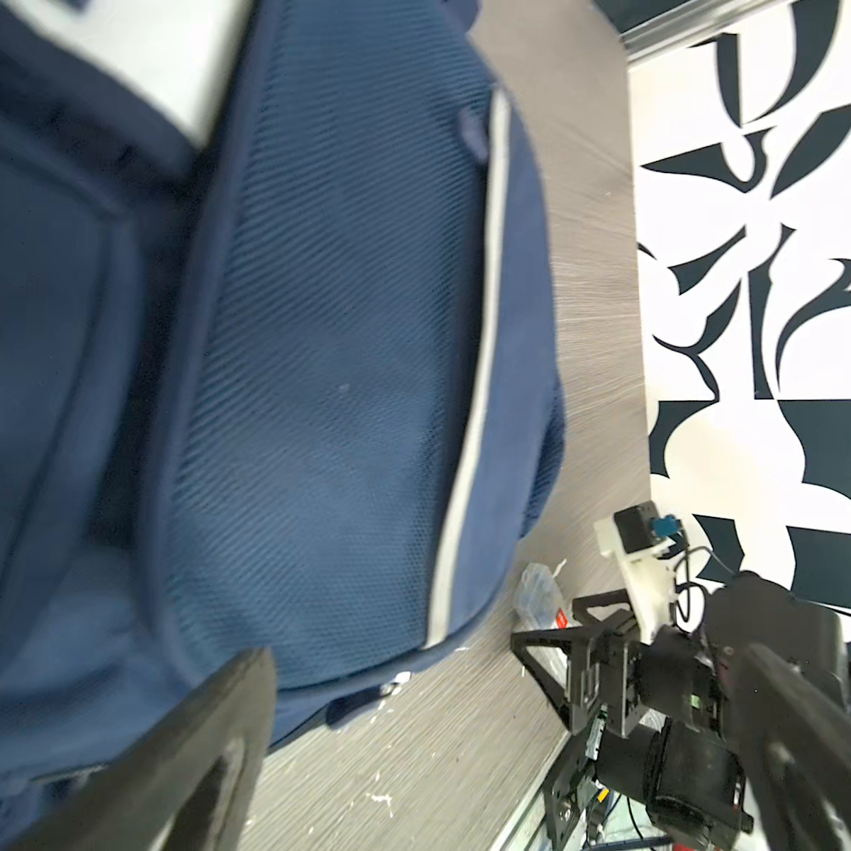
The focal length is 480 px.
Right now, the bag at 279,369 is 9.5 centimetres from the gripper tips.
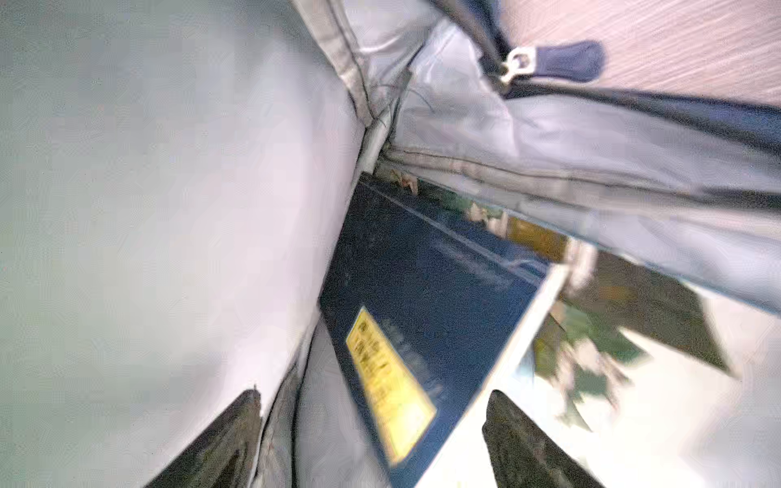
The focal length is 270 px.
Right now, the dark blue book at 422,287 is 7.7 centimetres from the gripper tips.
